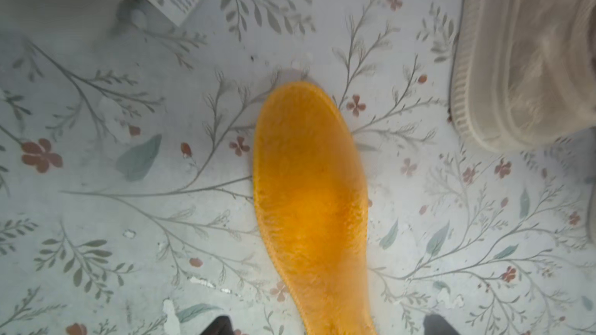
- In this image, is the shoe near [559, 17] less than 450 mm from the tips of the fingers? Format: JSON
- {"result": true}
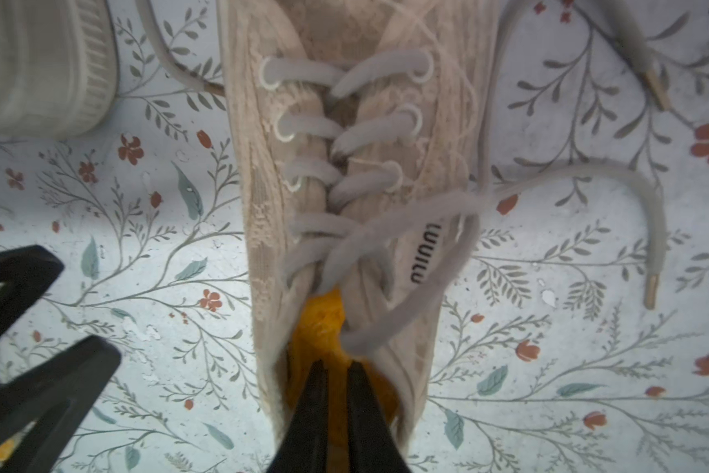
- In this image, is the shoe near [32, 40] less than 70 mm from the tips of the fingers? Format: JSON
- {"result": false}
